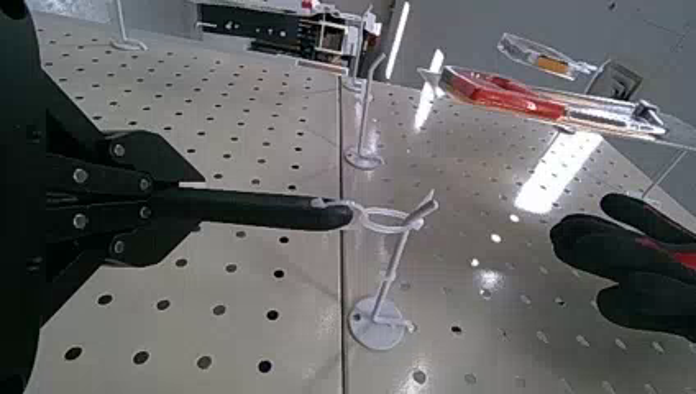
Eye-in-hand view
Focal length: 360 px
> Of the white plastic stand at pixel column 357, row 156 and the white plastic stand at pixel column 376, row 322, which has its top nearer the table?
white plastic stand at pixel column 357, row 156
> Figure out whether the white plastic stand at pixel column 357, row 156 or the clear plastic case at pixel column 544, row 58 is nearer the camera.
white plastic stand
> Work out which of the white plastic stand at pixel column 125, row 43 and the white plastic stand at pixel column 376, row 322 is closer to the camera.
white plastic stand at pixel column 376, row 322
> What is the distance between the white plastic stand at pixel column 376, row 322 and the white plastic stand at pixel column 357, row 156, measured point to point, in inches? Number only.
6.9
